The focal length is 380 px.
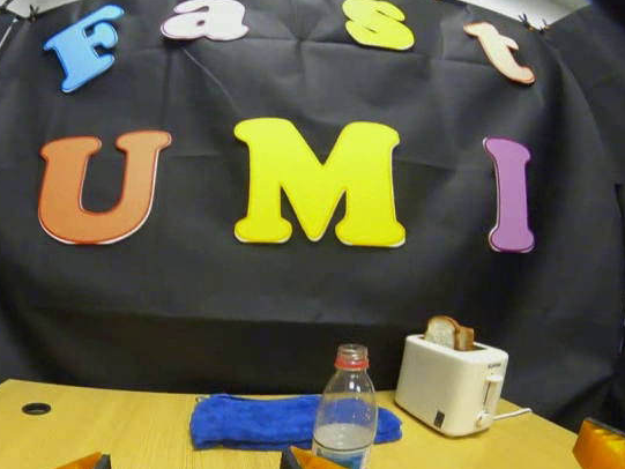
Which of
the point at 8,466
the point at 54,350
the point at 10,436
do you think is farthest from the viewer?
the point at 54,350

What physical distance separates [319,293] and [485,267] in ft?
1.272

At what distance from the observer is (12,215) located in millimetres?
609

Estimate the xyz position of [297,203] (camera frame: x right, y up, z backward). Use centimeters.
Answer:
(-2.7, 6.7, -71.8)

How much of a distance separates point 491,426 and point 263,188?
2.180 feet

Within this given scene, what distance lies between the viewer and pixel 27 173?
64.6 cm

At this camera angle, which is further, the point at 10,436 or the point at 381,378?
the point at 381,378

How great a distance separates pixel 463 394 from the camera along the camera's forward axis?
19.35 inches

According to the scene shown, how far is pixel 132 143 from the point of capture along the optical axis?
713mm

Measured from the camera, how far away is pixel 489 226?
0.759 metres

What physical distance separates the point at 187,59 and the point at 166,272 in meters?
0.591

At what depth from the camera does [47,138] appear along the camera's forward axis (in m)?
0.681

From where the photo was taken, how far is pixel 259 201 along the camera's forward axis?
2.329ft

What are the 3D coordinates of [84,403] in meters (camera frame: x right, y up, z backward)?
(-0.389, -0.332, -0.489)

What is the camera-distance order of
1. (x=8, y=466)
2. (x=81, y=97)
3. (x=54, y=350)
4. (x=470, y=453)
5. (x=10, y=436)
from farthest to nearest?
1. (x=81, y=97)
2. (x=54, y=350)
3. (x=470, y=453)
4. (x=10, y=436)
5. (x=8, y=466)

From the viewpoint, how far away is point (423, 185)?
2.504 ft

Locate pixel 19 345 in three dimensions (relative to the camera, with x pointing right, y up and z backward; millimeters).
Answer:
(-618, -251, -568)

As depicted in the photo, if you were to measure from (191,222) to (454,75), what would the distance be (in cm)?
80.2

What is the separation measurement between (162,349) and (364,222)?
0.482m

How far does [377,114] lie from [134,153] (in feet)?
1.754

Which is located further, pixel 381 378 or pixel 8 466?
pixel 381 378

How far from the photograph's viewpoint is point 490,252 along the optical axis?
759 mm

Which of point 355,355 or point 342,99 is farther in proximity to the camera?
point 342,99
